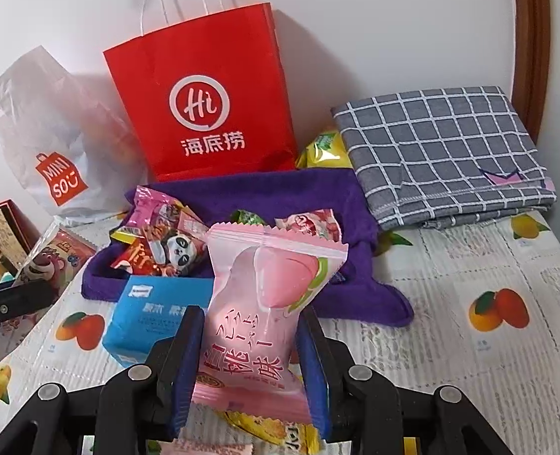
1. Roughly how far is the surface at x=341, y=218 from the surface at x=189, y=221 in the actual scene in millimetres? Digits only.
182
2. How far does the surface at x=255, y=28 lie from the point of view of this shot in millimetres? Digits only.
314
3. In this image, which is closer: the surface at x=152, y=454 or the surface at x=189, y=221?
surface at x=152, y=454
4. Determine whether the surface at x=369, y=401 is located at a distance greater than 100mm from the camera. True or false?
False.
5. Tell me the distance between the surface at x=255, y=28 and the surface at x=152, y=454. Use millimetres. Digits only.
463
